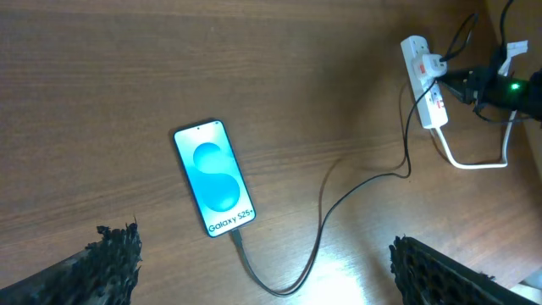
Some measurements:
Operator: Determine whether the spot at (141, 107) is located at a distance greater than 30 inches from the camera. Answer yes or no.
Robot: No.
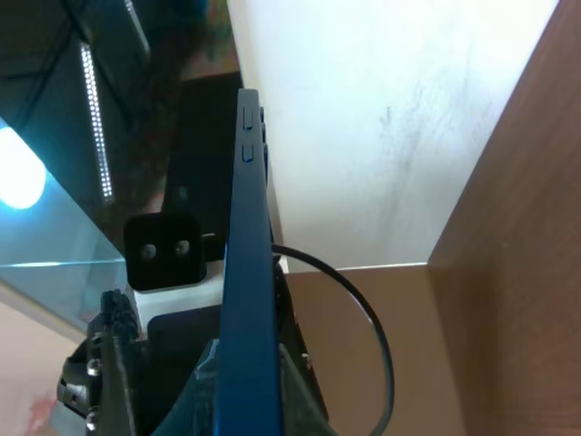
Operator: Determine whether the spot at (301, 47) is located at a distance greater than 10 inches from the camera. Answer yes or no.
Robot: Yes.
